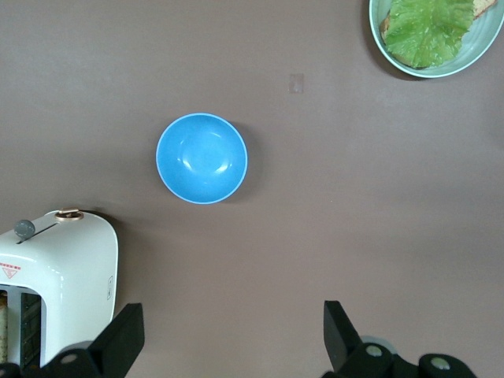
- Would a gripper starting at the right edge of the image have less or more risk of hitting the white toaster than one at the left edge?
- less
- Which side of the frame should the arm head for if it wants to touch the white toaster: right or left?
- left
